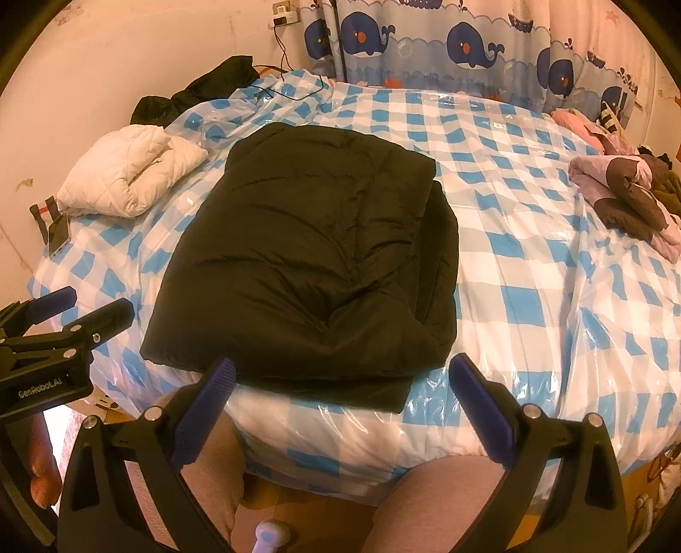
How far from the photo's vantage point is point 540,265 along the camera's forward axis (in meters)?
0.290

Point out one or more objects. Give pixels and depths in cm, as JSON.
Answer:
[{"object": "blue-and-white checked bed", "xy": [532, 276], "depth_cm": 28.2}, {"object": "black puffer jacket", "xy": [306, 255], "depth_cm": 18.9}]

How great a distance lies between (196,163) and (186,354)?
56.3 cm

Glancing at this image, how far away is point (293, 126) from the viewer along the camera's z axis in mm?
310

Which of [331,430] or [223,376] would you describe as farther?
[331,430]

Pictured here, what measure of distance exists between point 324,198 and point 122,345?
360mm

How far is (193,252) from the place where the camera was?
0.675ft

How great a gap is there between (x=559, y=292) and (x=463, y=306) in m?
0.150

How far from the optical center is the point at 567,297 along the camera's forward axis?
250 millimetres

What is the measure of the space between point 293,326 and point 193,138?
69.9 centimetres

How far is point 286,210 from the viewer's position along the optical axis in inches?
8.14

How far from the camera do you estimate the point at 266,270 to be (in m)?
0.182

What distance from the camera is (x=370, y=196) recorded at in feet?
0.719

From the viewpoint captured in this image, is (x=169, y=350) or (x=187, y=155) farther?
(x=187, y=155)

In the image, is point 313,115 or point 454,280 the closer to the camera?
point 454,280

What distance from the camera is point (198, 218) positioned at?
0.242 metres

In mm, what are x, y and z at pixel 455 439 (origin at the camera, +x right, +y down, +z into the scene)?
(105, 143, 198)

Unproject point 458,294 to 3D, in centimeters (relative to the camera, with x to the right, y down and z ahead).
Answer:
(13.5, 1.0, 28.5)
